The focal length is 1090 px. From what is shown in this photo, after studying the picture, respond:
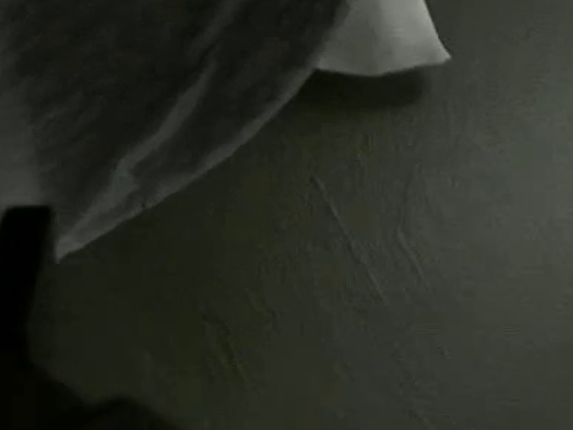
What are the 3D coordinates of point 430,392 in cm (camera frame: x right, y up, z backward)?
(6.0, -7.6, -48.9)

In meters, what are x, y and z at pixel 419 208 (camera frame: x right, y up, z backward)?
(0.063, 0.004, -0.540)

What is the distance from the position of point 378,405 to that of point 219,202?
0.12 m

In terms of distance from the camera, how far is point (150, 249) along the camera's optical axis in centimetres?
50.1

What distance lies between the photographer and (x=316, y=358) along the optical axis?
488mm

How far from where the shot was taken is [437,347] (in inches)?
19.72

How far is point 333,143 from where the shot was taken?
553mm

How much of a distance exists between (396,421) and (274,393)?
52mm

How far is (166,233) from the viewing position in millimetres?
506

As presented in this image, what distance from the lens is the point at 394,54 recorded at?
558 mm

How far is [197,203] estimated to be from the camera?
0.52 metres

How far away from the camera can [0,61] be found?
0.45 m

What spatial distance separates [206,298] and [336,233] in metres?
0.07

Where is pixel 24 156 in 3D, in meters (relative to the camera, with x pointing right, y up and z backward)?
(-0.108, 0.024, -0.435)

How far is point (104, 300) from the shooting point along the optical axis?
0.48 metres
